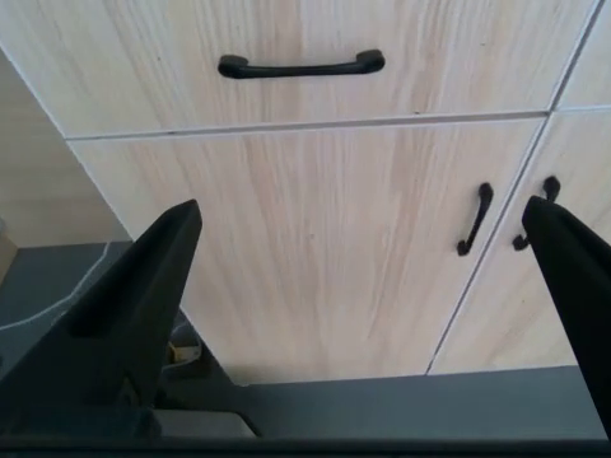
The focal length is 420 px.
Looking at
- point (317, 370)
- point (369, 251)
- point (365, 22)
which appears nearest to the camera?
point (365, 22)

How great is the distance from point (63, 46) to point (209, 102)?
0.113 meters

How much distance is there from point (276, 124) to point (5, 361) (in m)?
1.150

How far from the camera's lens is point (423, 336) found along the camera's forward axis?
79.2cm

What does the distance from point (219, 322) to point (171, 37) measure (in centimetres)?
50.0

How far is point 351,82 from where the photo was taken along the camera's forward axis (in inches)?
14.36

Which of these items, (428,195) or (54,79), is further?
(428,195)

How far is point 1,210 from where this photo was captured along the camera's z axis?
46.00 inches

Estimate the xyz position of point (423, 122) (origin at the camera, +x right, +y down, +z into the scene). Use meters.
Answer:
(0.118, -0.107, 0.410)

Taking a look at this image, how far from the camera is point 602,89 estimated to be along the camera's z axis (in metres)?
0.368

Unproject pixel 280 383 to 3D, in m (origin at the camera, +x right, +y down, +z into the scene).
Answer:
(-0.058, 0.371, 1.001)

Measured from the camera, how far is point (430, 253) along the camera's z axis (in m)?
0.567

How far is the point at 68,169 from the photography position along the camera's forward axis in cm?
104.2

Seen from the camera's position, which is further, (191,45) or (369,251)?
(369,251)

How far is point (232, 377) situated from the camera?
3.144 feet

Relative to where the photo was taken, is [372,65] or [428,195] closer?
[372,65]

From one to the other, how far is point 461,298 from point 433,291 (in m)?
0.054

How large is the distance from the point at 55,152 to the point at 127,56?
31.26 inches

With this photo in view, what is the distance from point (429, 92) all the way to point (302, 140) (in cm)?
12.9

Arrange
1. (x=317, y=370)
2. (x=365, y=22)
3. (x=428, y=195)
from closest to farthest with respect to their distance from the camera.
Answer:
(x=365, y=22) < (x=428, y=195) < (x=317, y=370)

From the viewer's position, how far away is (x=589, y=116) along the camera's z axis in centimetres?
38.7

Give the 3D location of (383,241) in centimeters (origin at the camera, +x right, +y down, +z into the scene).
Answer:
(10.3, 1.6, 54.1)

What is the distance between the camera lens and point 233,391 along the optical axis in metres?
1.013
